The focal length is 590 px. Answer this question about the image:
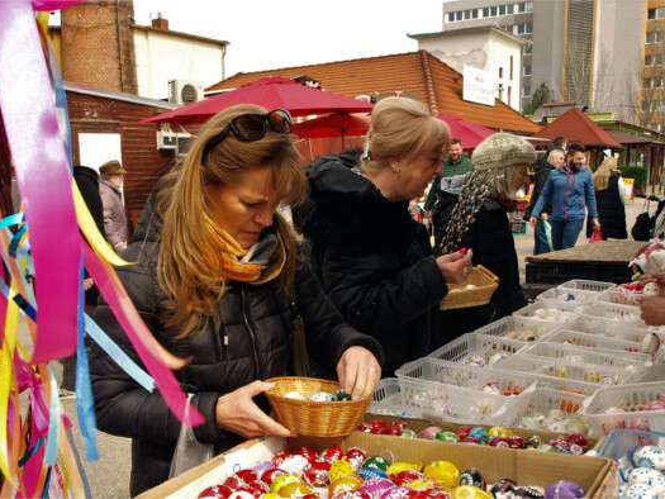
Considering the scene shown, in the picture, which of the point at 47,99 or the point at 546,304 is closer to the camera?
the point at 47,99

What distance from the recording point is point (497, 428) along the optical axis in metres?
1.71

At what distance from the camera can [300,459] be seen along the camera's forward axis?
60.9 inches

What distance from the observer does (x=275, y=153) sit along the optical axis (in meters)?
1.62

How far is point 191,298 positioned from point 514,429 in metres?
0.99

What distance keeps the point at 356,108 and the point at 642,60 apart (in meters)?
7.09

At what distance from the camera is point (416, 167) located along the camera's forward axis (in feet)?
7.84

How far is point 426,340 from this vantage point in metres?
2.66

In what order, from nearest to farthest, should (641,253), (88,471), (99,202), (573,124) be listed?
(641,253)
(88,471)
(99,202)
(573,124)

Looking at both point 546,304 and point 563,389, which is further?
point 546,304

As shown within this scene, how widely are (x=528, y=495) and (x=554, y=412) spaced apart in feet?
2.61

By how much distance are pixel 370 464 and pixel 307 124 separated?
7.35 meters

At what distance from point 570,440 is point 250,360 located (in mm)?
892

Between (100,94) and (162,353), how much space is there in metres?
11.2

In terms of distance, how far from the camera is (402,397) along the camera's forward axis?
7.30 feet

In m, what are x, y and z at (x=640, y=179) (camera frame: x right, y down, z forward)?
(14.53, -3.33, 28.76)

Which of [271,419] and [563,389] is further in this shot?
[563,389]

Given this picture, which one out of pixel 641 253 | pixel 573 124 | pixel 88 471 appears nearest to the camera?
pixel 641 253

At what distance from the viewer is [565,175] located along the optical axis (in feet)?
25.4

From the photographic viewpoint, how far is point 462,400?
213 centimetres

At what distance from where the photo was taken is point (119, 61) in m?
18.3

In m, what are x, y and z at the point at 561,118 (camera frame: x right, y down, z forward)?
(6.28, -3.61, 16.58)

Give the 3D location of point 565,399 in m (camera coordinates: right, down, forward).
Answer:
(0.83, 0.54, 2.17)
